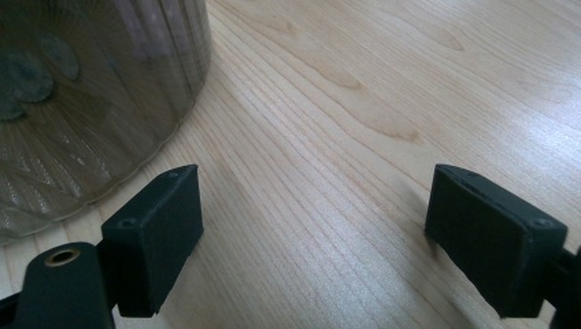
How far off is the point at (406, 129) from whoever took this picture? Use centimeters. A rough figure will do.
12cm
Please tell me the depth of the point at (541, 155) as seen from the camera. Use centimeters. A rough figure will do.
12cm
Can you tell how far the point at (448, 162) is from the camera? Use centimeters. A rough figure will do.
11cm
